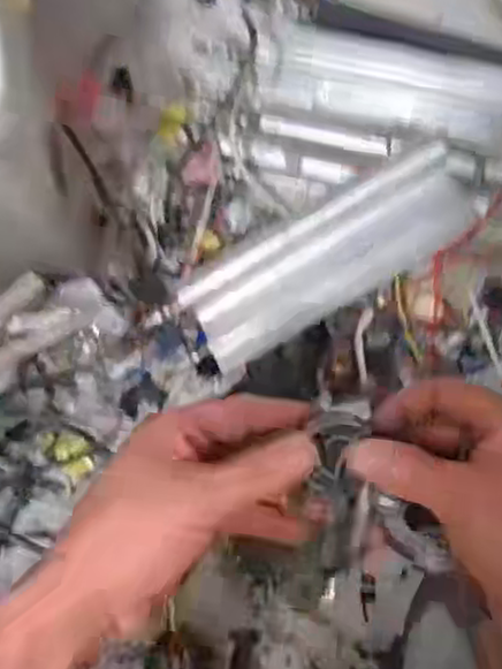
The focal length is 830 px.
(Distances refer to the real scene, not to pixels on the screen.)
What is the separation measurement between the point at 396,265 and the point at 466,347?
97mm

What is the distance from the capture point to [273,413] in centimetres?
42.5

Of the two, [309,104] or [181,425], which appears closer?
[181,425]

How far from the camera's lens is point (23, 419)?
2.473 feet

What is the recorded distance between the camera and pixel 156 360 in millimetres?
765

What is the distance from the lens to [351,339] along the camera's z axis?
738mm

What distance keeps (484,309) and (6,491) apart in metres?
0.452

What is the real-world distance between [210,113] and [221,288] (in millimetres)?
160

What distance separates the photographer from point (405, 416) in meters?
0.400

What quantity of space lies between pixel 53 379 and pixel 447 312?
0.360 m

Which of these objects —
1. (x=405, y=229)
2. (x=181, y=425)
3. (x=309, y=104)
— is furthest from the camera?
(x=309, y=104)

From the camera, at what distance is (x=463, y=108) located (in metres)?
0.785

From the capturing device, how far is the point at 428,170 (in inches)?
28.25

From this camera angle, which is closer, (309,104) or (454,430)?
(454,430)

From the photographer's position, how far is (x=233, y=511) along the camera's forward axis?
1.266 ft

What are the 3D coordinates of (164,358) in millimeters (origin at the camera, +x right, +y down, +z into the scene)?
(-77, 23, 762)

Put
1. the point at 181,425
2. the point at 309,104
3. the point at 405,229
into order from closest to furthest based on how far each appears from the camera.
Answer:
1. the point at 181,425
2. the point at 405,229
3. the point at 309,104

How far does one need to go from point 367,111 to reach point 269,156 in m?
0.113

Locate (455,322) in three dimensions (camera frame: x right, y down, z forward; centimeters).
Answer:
(18.4, -1.0, 72.8)

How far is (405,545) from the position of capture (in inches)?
14.97

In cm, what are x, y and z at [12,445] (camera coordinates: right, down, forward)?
(-21.0, 9.9, 75.1)

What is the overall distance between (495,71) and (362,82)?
12.8 cm
